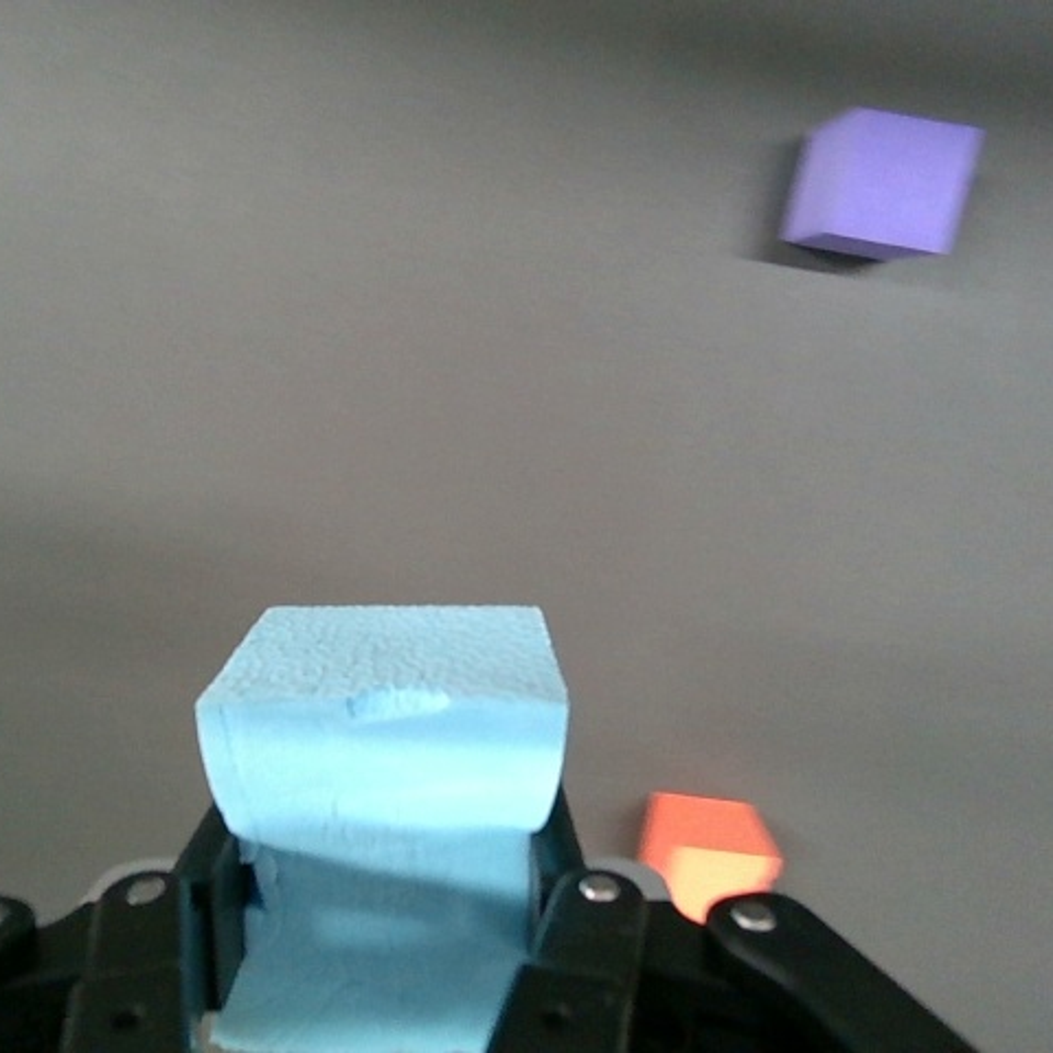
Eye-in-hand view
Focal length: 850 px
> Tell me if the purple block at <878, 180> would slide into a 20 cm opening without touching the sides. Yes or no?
Yes.
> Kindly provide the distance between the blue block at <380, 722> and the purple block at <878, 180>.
~425 mm
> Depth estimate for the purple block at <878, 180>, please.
It's about 422 mm away.
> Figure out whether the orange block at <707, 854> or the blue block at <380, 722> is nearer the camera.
The blue block is closer to the camera.
